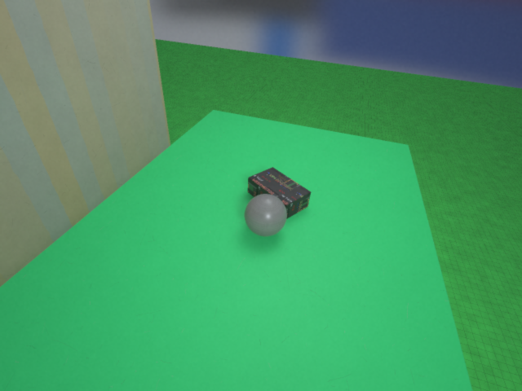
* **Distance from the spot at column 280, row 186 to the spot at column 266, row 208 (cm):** 11 cm
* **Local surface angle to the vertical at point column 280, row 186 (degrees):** 90 degrees
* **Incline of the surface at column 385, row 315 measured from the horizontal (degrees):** 0 degrees
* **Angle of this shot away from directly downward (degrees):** 52 degrees
